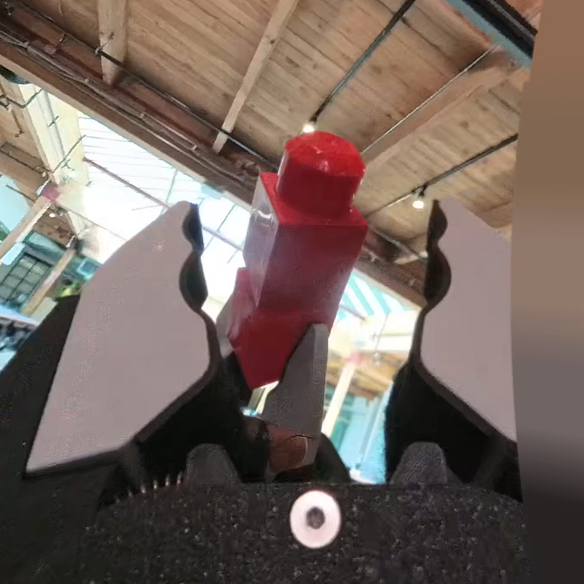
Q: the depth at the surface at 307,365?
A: 0.16 m
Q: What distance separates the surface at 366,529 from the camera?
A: 0.05 m
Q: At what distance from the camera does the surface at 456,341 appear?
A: 0.08 m
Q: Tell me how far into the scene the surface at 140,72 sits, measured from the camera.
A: 4.12 m
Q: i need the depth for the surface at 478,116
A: 2.79 m
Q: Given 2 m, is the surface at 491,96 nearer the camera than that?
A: nope
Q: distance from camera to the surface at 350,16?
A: 2.50 m
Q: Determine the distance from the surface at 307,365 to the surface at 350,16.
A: 3.02 m
